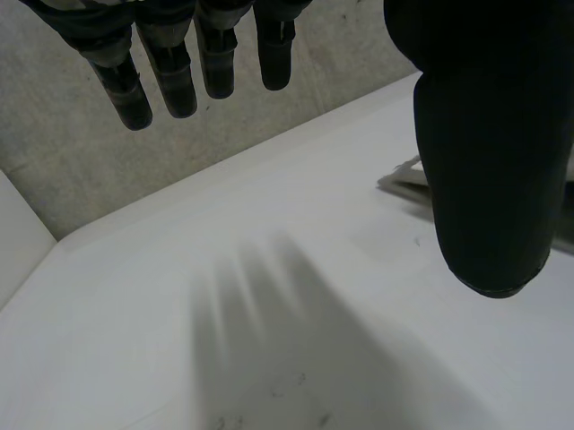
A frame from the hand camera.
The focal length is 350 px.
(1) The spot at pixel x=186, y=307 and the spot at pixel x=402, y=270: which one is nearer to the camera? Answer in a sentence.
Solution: Of the spot at pixel x=186, y=307 and the spot at pixel x=402, y=270, the camera is closer to the spot at pixel x=402, y=270.
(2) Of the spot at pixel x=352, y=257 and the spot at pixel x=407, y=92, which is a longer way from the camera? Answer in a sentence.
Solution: Measured from the camera, the farther of the spot at pixel x=352, y=257 and the spot at pixel x=407, y=92 is the spot at pixel x=407, y=92.
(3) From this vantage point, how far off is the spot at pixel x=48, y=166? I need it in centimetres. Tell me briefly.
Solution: The depth of the spot at pixel x=48, y=166 is 61.2 centimeters.
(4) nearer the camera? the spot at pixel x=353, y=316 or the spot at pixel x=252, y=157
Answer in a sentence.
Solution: From the camera's viewpoint, the closer of the spot at pixel x=353, y=316 and the spot at pixel x=252, y=157 is the spot at pixel x=353, y=316.
